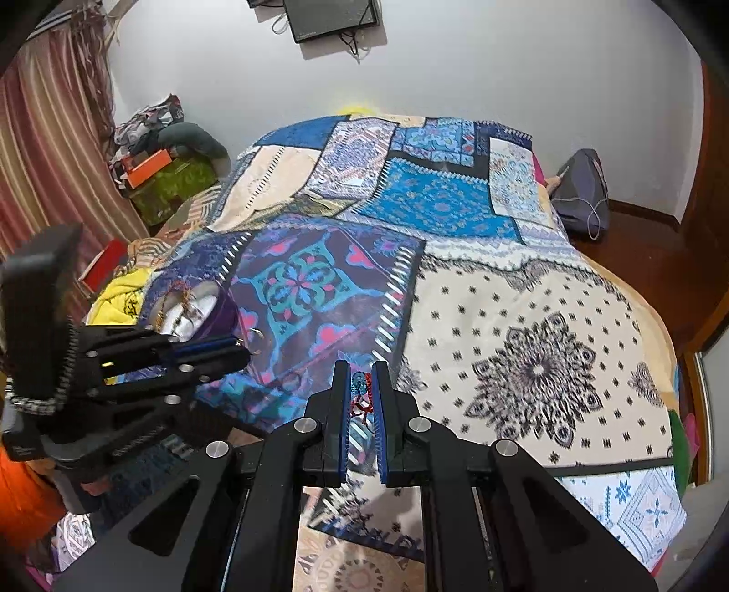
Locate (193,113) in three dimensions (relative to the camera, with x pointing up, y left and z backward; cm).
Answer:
(118.8, 102.0, -126.6)

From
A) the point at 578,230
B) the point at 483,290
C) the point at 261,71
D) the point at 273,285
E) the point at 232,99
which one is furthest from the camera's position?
the point at 232,99

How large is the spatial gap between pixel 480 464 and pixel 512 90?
1.45m

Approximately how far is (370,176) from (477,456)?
554 mm

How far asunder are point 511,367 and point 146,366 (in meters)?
0.25

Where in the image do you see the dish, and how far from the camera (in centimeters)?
(196,310), 24.6 centimeters

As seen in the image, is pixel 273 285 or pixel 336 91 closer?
pixel 273 285

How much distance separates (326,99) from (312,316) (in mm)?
1371

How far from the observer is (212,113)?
1263mm

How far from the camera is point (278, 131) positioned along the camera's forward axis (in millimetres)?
667

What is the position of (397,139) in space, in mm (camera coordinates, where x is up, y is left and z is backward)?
(376, -99, -570)

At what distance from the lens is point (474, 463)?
0.204 feet

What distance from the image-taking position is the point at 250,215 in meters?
0.53

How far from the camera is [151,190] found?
1227mm

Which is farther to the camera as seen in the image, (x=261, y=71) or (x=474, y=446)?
(x=261, y=71)

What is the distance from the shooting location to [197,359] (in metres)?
0.15

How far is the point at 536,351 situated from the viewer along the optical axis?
15.9 centimetres

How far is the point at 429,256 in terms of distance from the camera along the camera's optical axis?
27.1 centimetres
